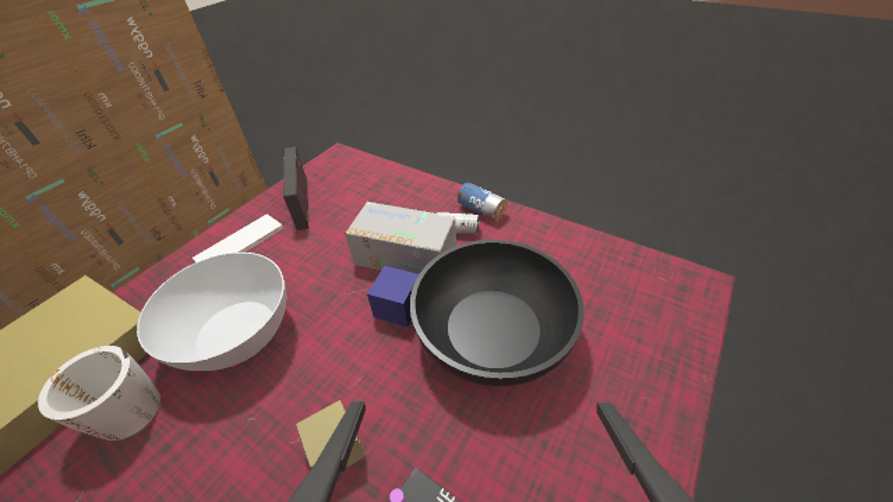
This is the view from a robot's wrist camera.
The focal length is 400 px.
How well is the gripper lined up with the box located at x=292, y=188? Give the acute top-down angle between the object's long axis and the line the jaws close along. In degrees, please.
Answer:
74°
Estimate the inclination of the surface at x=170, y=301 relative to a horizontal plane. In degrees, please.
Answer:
71°
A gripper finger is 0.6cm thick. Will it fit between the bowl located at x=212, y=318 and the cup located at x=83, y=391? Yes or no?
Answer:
Yes
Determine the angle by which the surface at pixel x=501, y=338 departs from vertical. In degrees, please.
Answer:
90°
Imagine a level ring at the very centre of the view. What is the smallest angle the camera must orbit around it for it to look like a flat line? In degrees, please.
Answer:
45°
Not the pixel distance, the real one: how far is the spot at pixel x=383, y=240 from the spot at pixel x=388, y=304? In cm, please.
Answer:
6.2cm
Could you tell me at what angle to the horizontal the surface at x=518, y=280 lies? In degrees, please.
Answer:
42°
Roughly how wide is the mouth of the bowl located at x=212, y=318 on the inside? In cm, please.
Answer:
10.6cm
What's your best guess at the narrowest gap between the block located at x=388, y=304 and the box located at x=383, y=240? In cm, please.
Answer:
2.0cm
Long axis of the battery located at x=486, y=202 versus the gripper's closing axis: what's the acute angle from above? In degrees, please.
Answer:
40°
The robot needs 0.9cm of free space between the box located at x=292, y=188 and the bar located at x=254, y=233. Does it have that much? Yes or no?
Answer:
Yes
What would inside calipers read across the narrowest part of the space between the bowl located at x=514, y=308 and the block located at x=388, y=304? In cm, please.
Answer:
0.5cm
